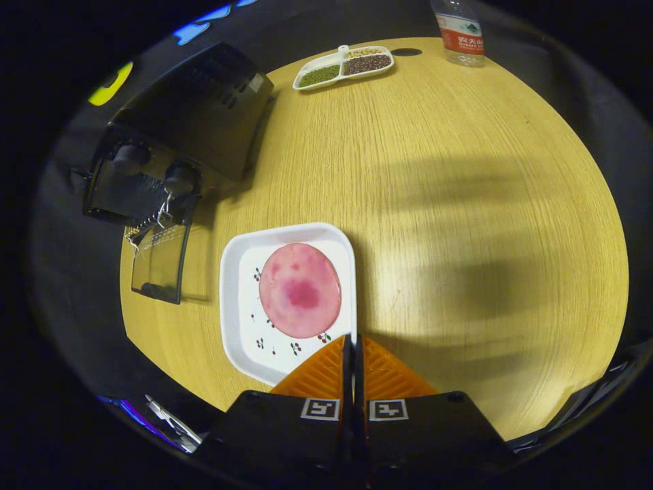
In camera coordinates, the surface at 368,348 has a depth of 5 inches.
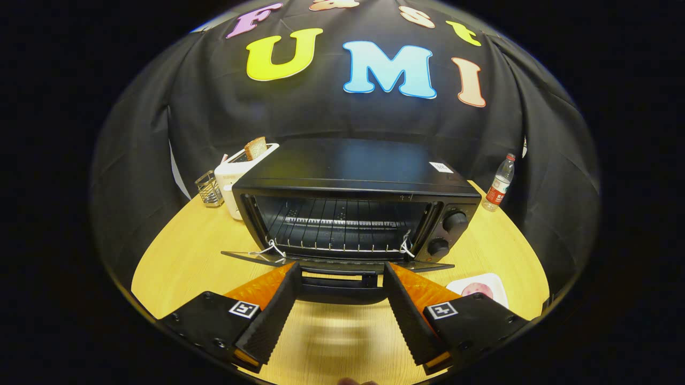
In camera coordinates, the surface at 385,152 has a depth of 12 inches.
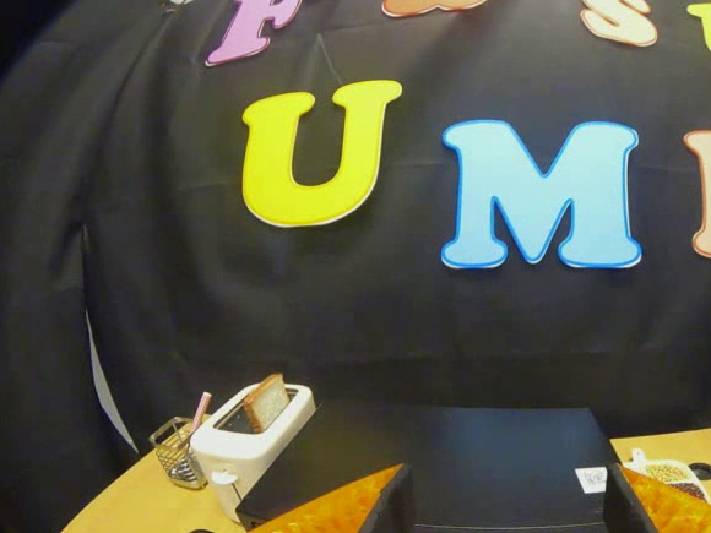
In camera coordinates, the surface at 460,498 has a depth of 10 inches.
